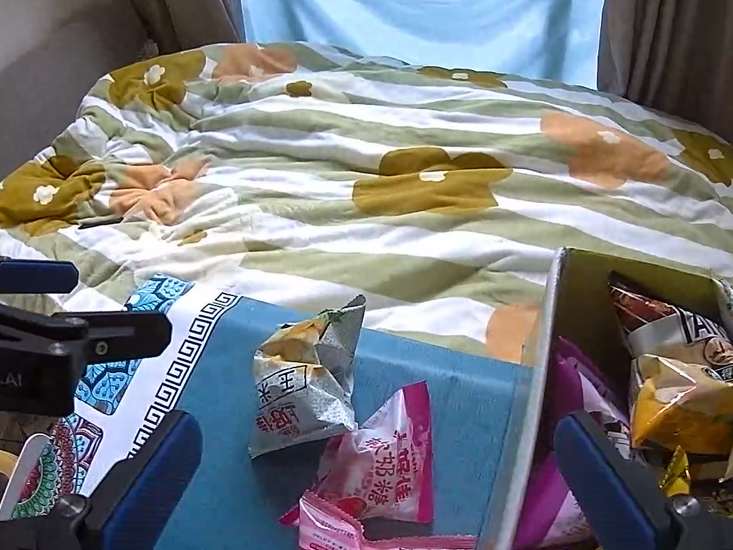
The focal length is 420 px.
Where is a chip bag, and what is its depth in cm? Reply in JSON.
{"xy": [305, 365], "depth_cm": 26.5}
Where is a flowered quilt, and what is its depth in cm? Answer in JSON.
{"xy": [305, 178], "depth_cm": 79.5}
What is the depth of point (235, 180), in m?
0.812
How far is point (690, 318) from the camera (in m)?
0.199
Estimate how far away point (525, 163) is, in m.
0.749
